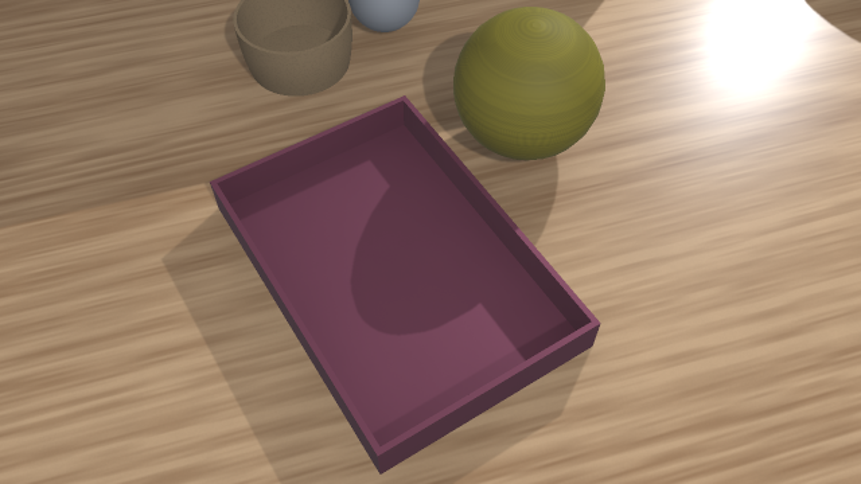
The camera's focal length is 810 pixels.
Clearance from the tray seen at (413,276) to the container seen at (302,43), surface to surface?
approx. 0.041 m
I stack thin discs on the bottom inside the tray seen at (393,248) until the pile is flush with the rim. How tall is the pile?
approx. 0.017 m
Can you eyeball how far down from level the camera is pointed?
approx. 55 degrees
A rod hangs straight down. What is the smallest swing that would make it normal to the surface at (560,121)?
approx. 76 degrees
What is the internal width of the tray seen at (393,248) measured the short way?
approx. 0.099 m
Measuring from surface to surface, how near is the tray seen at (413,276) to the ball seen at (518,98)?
approx. 0.012 m
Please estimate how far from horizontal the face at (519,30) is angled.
approx. 11 degrees
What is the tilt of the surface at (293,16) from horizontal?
approx. 82 degrees
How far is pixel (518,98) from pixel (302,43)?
approx. 0.154 m
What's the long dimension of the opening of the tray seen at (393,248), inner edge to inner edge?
approx. 0.148 m
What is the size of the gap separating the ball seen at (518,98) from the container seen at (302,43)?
approx. 0.064 m
